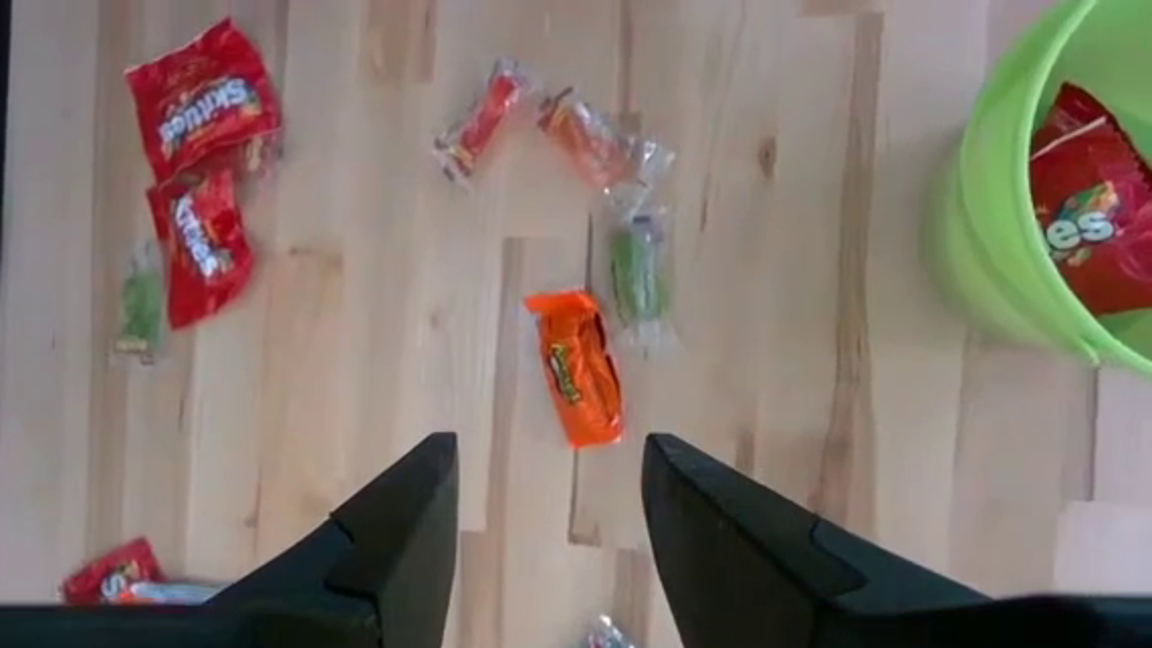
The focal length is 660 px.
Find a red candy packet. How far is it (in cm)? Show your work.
Pixel: (196, 210)
Edge pixels: (193, 186), (214, 311)
Size in pixels = sqrt((214 - 193)^2 + (311 - 186)^2) = 127 px
Physical size: about 6.9 cm
Depth = focal length * physical size / size in pixels = 660 * 6.9 / 127 = 35.9 cm
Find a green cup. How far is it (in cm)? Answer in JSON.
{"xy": [1088, 47], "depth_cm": 24.2}
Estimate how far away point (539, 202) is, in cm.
33.7
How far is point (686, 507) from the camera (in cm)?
8.8
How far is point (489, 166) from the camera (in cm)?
34.2
